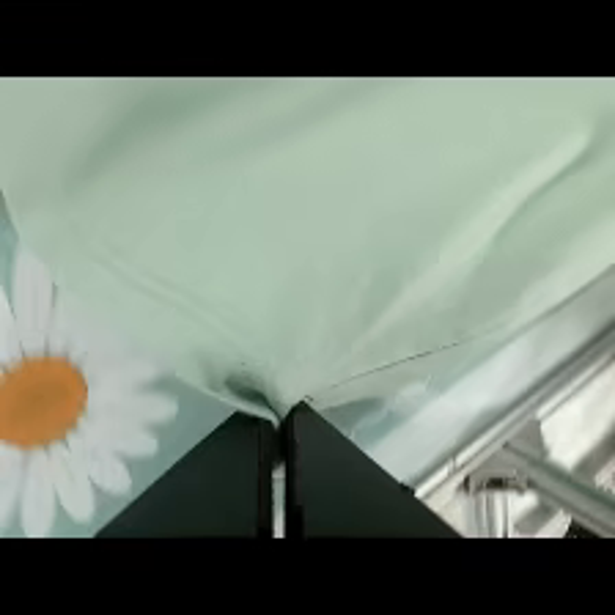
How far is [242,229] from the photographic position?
0.278 m

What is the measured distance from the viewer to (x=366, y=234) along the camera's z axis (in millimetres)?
305

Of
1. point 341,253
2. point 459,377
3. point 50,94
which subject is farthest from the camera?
point 459,377

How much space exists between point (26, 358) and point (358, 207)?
0.157 metres

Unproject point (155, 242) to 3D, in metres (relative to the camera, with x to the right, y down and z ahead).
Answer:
(-0.052, -0.030, 0.260)

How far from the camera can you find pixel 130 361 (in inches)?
11.12

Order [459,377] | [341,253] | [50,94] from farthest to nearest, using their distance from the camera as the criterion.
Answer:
[459,377]
[341,253]
[50,94]

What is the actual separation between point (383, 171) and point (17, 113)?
6.42 inches

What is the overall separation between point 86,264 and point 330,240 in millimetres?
108

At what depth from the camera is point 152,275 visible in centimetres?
26.4

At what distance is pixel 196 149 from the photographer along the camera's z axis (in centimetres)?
25.4

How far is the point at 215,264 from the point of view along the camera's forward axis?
27.6cm

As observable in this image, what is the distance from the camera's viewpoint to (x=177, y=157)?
0.251m

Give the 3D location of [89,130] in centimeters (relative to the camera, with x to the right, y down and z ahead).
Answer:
(-6.8, -6.5, 22.8)

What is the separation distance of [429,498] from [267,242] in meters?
0.257

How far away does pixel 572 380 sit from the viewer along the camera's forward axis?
520 mm

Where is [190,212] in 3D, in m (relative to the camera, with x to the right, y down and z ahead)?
(-0.038, -0.042, 0.264)

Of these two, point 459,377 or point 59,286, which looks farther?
point 459,377

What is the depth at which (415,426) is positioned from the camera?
1.403 ft

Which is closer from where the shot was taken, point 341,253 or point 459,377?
point 341,253

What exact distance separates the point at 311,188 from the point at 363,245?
0.037m

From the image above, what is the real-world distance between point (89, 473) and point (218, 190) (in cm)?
13.6
